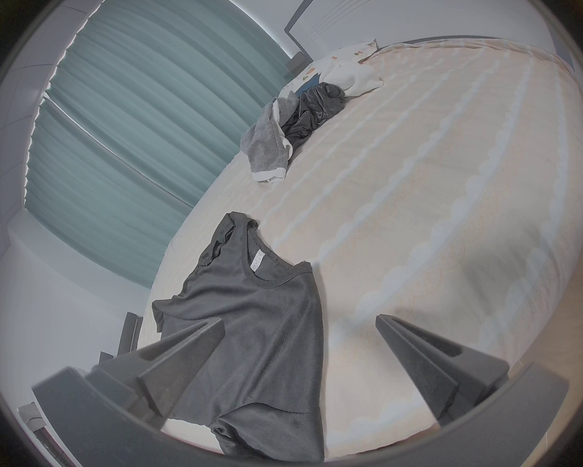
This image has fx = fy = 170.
1. Am I right that point <331, 344> is closer to the camera than point <279, 154>, or not? Return a boolean.
True
2. Estimate how far from the lens point <296, 261> is. (in m)
0.201
3. What's the camera's distance to point <281, 238>? (in m)
0.245
4. Estimate the real-world distance between point <431, 296> and point <279, 154>. (in m)
0.368
5. Point <392, 366> — depth? (in m)
0.085
6. Does point <213, 143> appear deeper in the image than point <431, 296>? Return a boolean.
True
7. What's the length of the vector from point <281, 238> to point <331, 344>? (in m)
0.157
